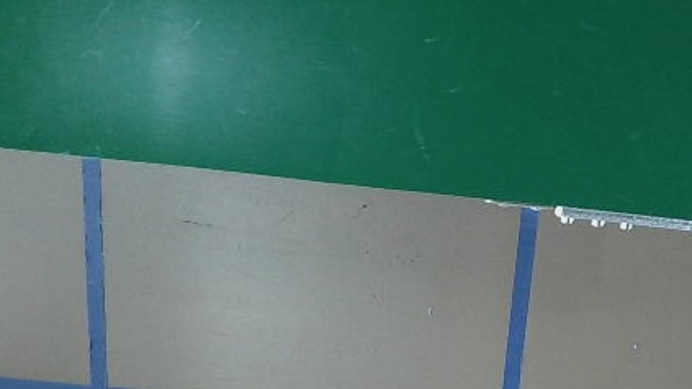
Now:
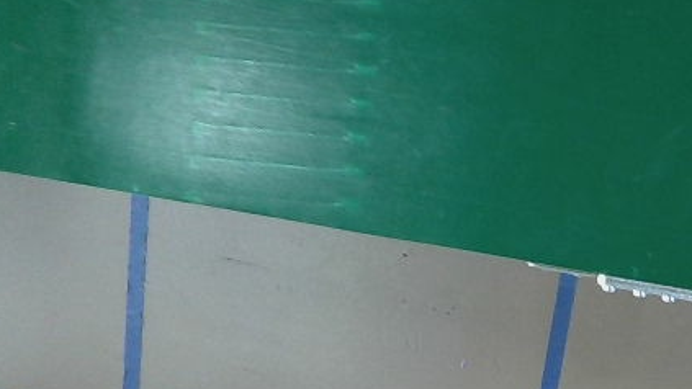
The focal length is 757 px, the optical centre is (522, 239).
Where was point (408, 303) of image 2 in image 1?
[371, 253]
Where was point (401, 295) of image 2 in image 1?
[364, 246]
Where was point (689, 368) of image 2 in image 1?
[654, 299]
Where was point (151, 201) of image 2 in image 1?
[102, 167]
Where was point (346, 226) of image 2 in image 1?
[300, 174]
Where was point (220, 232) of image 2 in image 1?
[175, 195]
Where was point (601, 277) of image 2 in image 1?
[558, 208]
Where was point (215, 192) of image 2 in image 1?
[164, 148]
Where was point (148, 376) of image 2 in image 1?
[114, 346]
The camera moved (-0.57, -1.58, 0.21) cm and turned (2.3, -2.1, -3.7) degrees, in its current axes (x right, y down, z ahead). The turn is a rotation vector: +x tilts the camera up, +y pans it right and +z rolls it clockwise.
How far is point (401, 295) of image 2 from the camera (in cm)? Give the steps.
Match in image 1: (364, 246)
Lens distortion: small
Corrected for the turn = (364, 246) rotated by (-2.3, 2.1, 3.7) degrees = (392, 267)
Shift in y = 267 − 295 = -28 px
Pixels from centre = 267 − 239 = 28 px
Depth = (focal length × move down − pixels from centre × move ahead) / shift = (757 × (-1.58) − 28 × 0.21) / (-28) = (-1196.06 − 5.88) / (-28) = -1201.94 / (-28) = 42.9 cm
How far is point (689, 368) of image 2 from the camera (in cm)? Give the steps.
Match in image 1: (654, 299)
Lens distortion: small
Corrected for the turn = (654, 299) rotated by (-2.3, 2.1, 3.7) degrees = (678, 340)
Shift in y = 340 − 368 = -28 px
Pixels from centre = 340 − 239 = 101 px
Depth = (focal length × move down − pixels from centre × move ahead) / shift = (757 × (-1.58) − 101 × 0.21) / (-28) = (-1196.06 − 21.21) / (-28) = -1217.27 / (-28) = 43.5 cm
